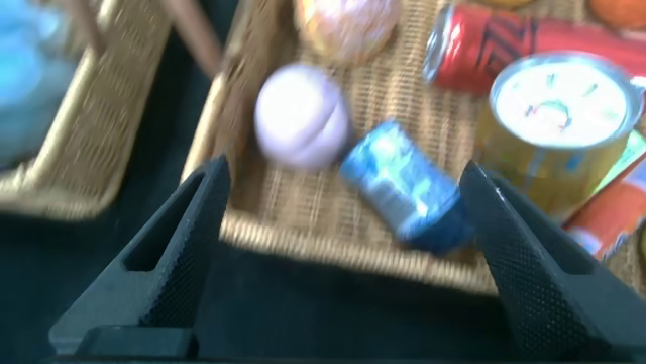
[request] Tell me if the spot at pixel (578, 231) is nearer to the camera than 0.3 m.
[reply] yes
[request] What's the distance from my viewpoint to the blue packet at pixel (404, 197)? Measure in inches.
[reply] 7.1
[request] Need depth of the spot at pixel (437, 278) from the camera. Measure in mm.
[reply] 164
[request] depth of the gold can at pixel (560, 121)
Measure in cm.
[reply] 14.7
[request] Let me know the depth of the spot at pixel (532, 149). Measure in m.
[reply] 0.146
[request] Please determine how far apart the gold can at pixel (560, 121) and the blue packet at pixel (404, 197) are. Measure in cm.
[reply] 8.0
